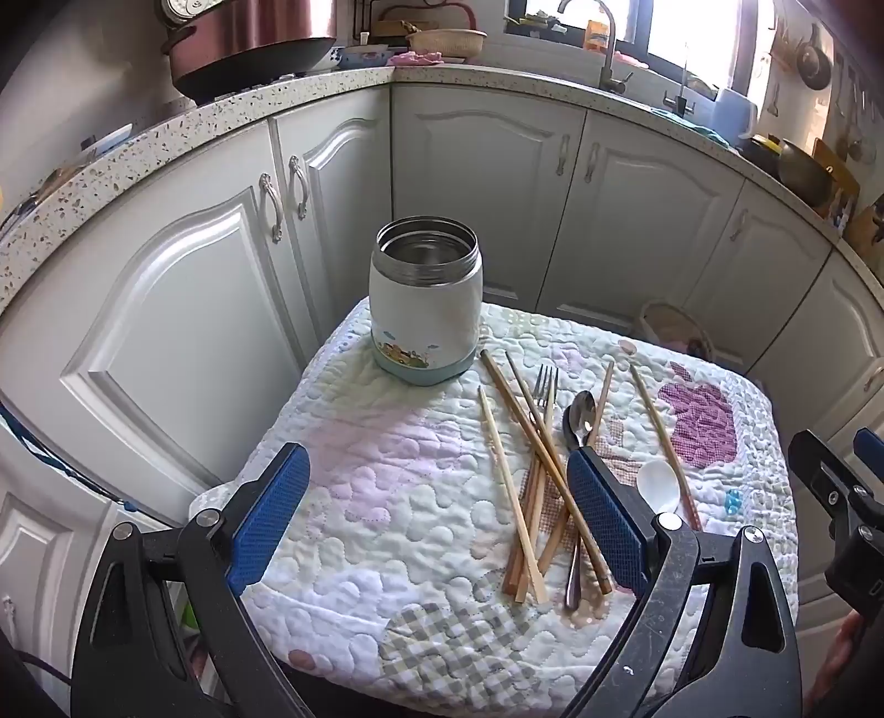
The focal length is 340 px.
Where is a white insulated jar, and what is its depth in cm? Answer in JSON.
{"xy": [425, 280], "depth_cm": 24.0}
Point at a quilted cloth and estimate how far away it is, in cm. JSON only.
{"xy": [379, 594], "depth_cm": 19.9}
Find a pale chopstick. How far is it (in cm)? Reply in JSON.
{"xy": [541, 597], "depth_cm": 18.7}
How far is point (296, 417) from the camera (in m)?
0.290
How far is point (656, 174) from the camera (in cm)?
59.9
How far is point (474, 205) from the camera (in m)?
0.821
